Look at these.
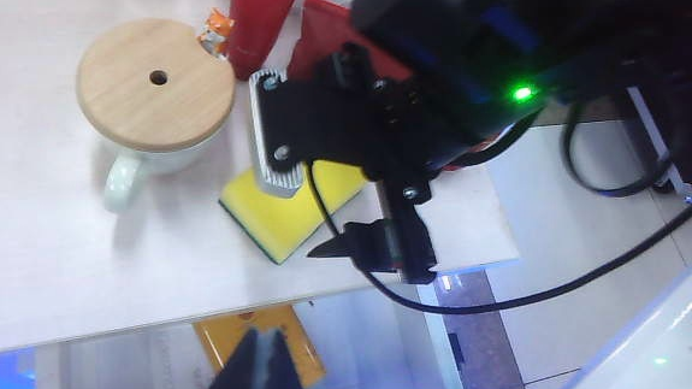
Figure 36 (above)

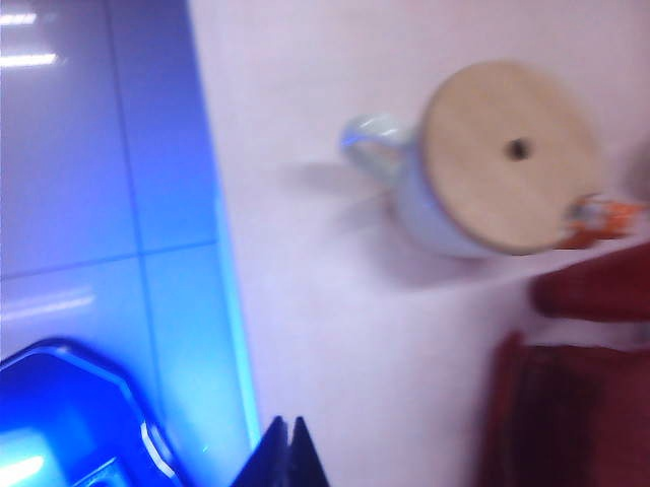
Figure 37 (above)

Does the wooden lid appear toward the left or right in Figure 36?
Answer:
Left
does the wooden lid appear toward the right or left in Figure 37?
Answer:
Right
